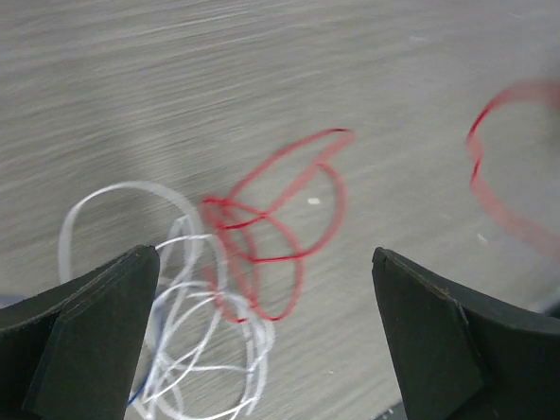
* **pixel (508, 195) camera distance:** 37 cm
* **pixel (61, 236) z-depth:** 22 cm
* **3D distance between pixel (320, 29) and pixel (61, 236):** 23 cm
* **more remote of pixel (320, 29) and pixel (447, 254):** pixel (447, 254)
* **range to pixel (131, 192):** 23 cm
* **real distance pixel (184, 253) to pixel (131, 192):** 5 cm
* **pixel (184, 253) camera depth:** 25 cm
